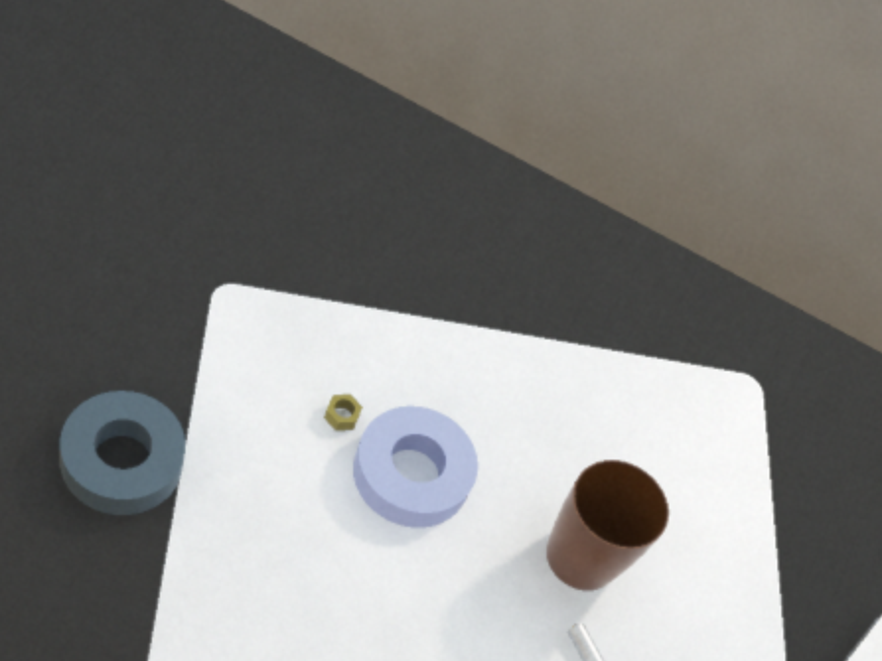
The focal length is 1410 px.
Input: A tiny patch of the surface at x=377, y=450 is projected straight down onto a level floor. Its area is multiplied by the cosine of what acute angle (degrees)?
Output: approx. 0 deg
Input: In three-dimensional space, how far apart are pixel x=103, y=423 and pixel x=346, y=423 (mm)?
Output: approx. 141 mm
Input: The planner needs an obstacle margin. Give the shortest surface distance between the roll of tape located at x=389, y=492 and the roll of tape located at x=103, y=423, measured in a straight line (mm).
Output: approx. 98 mm
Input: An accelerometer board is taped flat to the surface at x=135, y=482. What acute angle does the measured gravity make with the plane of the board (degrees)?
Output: approx. 90 deg
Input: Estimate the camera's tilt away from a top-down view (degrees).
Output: approx. 37 deg
